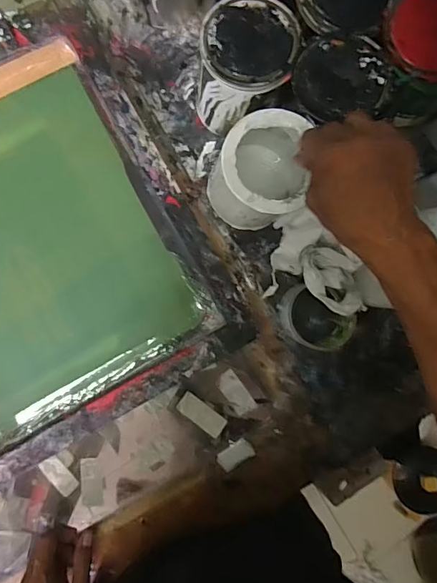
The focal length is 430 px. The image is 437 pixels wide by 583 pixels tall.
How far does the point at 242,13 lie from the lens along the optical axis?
42.3 cm

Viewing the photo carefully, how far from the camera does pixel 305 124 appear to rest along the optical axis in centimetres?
44.7

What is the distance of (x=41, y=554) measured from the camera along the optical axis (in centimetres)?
50.7

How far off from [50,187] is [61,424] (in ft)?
0.99

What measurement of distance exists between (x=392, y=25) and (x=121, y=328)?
0.48m

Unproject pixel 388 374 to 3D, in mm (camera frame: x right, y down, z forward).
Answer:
(214, 99, 599)

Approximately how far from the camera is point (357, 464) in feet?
2.08

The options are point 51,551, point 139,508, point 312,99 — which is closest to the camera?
point 312,99

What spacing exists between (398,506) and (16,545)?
1131 millimetres

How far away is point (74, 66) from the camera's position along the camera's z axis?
55.4cm

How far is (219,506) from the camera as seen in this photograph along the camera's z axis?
0.59 meters

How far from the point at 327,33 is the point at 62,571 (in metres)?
0.67

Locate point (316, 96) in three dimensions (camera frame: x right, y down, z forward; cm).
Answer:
(10.2, -20.5, 43.6)

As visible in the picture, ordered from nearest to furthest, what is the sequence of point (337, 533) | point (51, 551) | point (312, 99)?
point (312, 99) < point (51, 551) < point (337, 533)

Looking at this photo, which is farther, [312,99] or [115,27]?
[115,27]

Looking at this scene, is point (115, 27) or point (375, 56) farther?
point (115, 27)

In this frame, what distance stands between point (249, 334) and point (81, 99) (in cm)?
38.8

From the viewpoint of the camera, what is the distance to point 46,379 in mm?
560

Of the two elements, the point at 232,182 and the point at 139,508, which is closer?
the point at 232,182

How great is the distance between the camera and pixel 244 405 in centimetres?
58.8

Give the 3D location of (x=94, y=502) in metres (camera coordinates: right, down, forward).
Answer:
(-0.156, 0.255, 0.568)

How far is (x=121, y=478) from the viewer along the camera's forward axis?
1.871ft

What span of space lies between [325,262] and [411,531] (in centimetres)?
114.2
